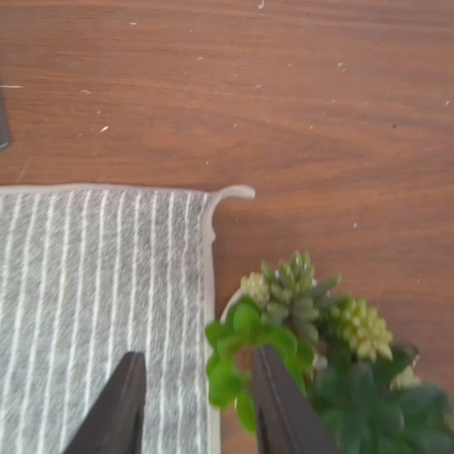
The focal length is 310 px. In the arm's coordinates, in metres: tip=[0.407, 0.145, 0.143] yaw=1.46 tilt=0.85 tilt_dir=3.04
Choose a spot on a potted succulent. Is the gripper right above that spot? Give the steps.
Potted succulent: at (390, 417)
Where the gripper would land: (187, 343)
Error right in the image: about 0.089 m
Error up in the image: about -0.024 m
Image right, in the arm's axes = (cos(yaw), sin(yaw)) = (cos(1.46), sin(1.46)) = (0.111, 0.994)
Image up, in the arm's axes = (-sin(yaw), cos(yaw)) = (-0.994, 0.111)
Move = error right * image right + error up * image up = 0.089 * (0.111, 0.994) + (-0.024) * (-0.994, 0.111) = (0.034, 0.086) m
New position = tip + move = (0.407, 0.145) + (0.034, 0.086) = (0.441, 0.231) m
Length of the move = sqrt(0.034^2 + 0.086^2) = 0.092 m
Lined up (within 0.02 m)? 0.092 >= 0.02, so no
